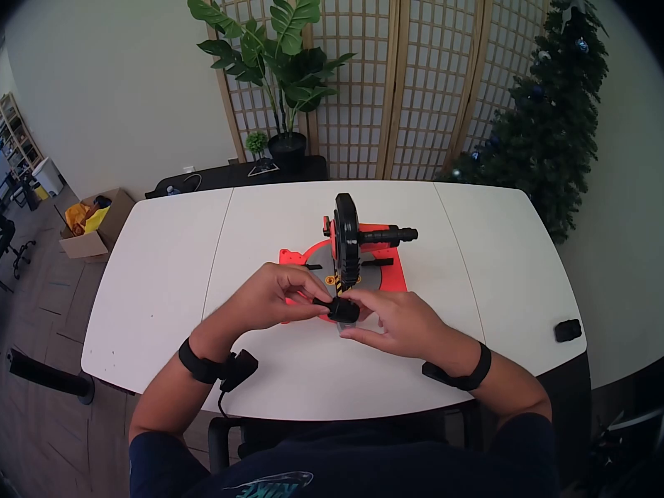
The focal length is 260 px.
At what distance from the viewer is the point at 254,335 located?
0.43 meters

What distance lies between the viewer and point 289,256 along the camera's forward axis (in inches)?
20.33

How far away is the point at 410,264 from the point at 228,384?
1.387ft

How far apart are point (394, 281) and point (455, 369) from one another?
24.2cm

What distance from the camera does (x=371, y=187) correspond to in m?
0.72

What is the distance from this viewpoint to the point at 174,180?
3.976 feet

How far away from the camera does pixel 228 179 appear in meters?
1.25

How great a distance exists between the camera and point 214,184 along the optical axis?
119.7 cm

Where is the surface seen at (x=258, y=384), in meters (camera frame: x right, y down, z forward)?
(-0.127, 0.238, 0.389)

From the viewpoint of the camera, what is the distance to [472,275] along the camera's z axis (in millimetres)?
537

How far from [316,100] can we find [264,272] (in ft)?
3.38

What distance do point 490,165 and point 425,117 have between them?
423 mm

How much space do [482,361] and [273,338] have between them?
0.35 metres

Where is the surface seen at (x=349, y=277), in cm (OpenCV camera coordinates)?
(2.5, 4.0, 35.5)

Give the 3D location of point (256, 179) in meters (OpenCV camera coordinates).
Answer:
(-0.383, -0.359, 1.229)

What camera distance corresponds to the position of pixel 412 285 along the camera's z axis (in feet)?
1.67

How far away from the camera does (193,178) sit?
1.20 meters

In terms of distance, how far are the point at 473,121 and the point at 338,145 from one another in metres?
0.78
